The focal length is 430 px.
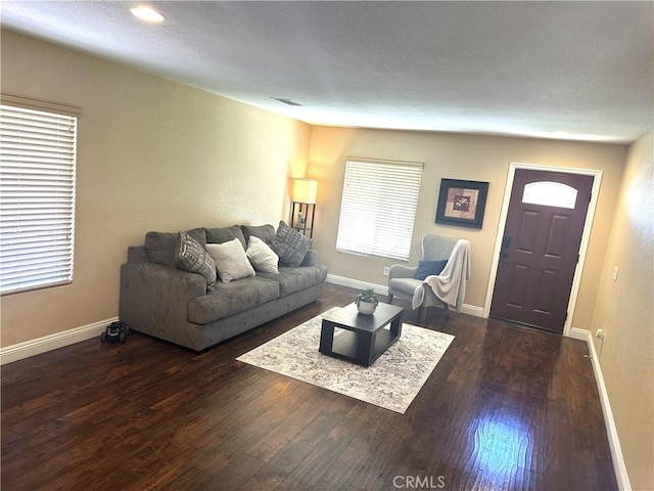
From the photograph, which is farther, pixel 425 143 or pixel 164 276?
pixel 425 143

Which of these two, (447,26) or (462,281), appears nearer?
(447,26)

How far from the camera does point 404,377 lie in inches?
145

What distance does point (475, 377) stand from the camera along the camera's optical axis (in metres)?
3.88

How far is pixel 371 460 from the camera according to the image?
2549 millimetres

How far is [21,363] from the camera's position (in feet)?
10.5

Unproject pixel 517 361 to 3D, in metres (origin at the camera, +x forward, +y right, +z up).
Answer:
(4.38, 1.92, -1.17)

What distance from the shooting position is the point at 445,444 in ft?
9.15

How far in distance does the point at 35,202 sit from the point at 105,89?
1.08 meters

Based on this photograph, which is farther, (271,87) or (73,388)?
(271,87)

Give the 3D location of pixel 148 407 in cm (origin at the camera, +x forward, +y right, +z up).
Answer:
(282, -116, -105)

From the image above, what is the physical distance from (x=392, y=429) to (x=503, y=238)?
358 centimetres

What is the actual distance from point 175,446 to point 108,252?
2.04 m

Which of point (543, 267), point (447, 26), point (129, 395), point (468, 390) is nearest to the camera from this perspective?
point (447, 26)

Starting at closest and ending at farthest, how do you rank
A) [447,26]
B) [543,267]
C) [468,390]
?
[447,26], [468,390], [543,267]

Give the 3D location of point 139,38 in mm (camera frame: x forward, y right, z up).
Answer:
(2688, -1159, 1279)

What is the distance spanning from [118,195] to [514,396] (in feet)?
12.4

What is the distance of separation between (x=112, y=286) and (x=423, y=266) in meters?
3.63

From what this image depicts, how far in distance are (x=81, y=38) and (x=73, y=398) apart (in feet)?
7.76

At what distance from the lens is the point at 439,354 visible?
4320 mm

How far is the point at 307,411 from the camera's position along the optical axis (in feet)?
9.86

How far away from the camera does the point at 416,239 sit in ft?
20.3

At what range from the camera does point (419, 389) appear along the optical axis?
11.5 feet
